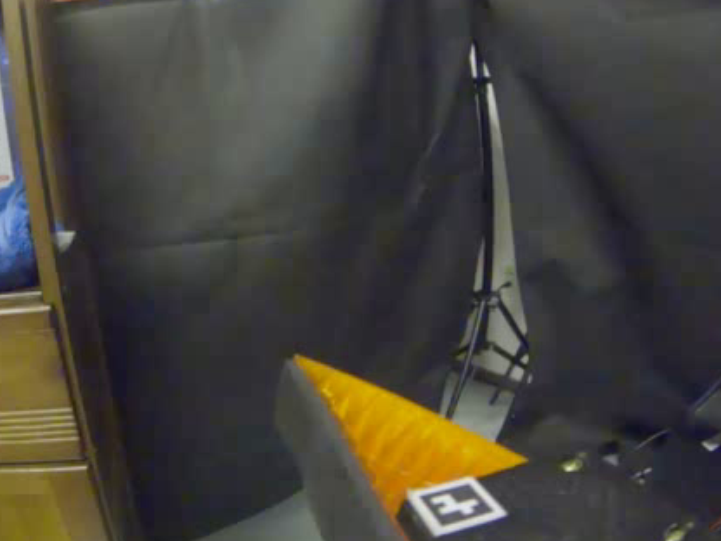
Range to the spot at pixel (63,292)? Roughly 356 mm
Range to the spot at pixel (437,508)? Roughly 90 mm
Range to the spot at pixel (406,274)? Roughly 975 mm
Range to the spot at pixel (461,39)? Roughly 881 mm
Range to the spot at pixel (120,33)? Roughly 647 mm
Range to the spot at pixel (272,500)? Roughly 1002 mm
